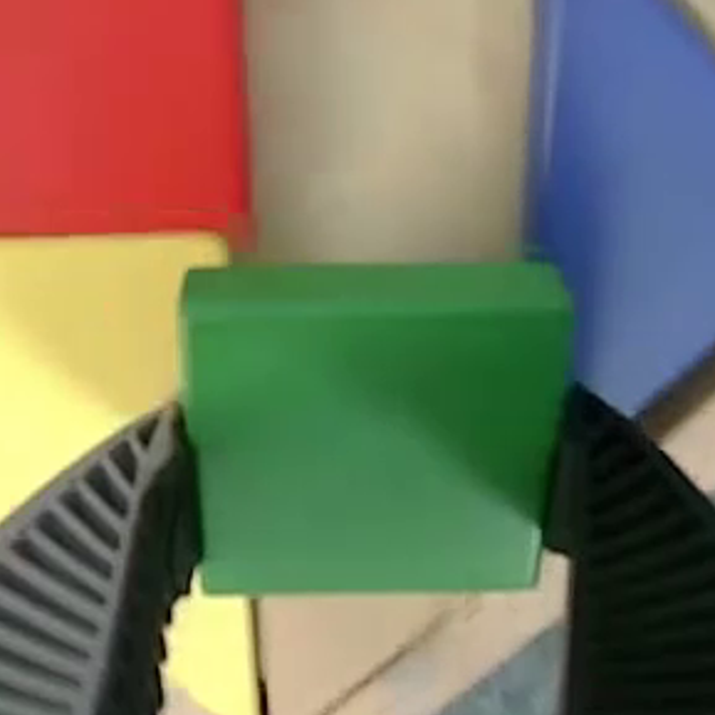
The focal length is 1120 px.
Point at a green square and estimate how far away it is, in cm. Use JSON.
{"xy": [372, 404], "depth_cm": 12.4}
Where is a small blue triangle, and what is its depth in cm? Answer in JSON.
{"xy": [679, 204], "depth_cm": 12.9}
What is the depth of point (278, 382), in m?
0.122
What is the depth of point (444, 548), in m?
0.134
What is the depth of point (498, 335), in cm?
11.9
